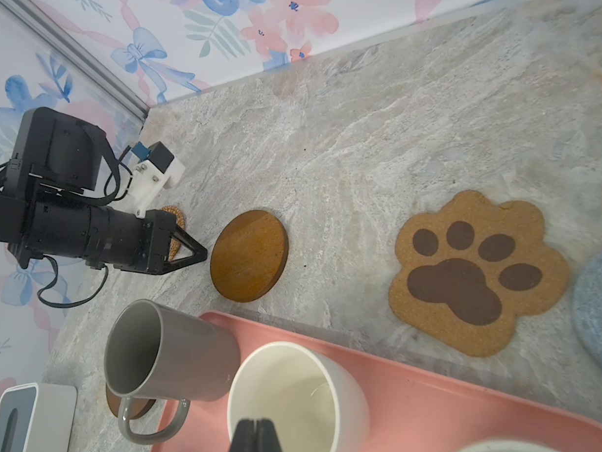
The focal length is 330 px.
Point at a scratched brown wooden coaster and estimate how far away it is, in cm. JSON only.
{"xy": [251, 247], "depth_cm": 39.6}
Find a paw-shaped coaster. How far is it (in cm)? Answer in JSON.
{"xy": [483, 273], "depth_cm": 25.6}
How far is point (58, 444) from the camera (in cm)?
47.2
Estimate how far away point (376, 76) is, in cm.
39.1
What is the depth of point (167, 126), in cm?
64.8
